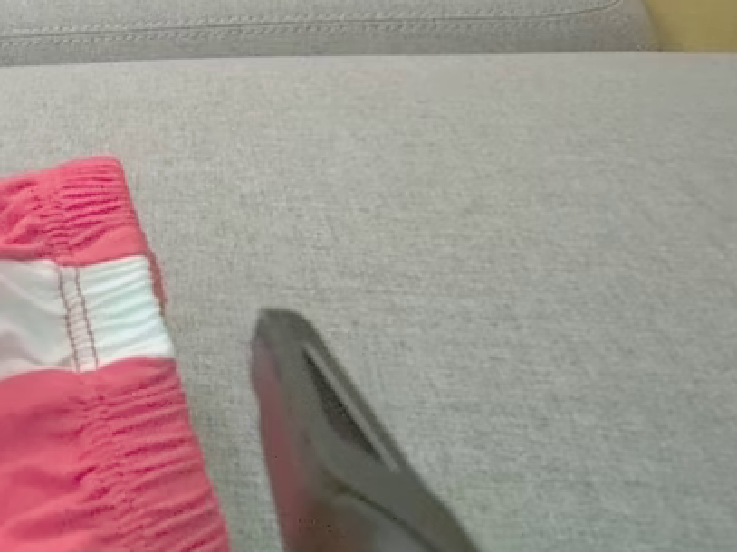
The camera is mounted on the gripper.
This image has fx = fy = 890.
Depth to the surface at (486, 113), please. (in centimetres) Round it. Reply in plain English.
The distance from the camera to the surface at (486, 113) is 36cm.
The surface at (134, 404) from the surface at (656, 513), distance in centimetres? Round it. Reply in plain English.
The Euclidean distance from the surface at (134, 404) to the surface at (656, 513) measures 11cm.
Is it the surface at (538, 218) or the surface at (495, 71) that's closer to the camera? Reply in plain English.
Looking at the surface at (538, 218) and the surface at (495, 71), what sits nearer the lens is the surface at (538, 218).
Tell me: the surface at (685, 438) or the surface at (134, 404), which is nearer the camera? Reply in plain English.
Comparing the surface at (685, 438) and the surface at (134, 404), the smaller distance from the camera belongs to the surface at (134, 404).
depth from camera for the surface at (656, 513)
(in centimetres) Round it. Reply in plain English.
The surface at (656, 513) lies at roughly 21cm from the camera.
